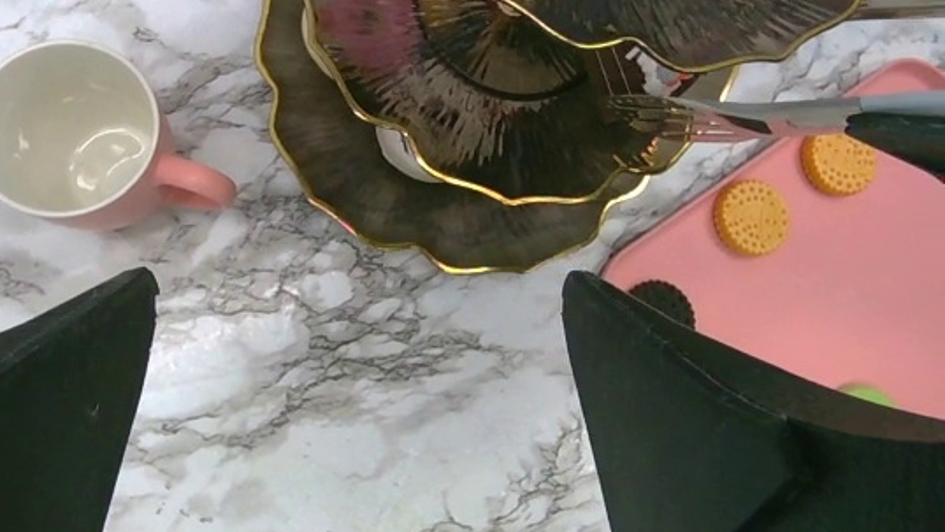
If a box is put right beside the yellow cookie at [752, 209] on its right-hand side in the picture, is it horizontally closer to the pink mug than the yellow cookie is?
A. no B. yes
A
If the pink mug and the yellow cookie traded places in a tray, with the yellow cookie moving to where the pink mug is, which way in the image would the yellow cookie move, right or left?
A. left B. right
A
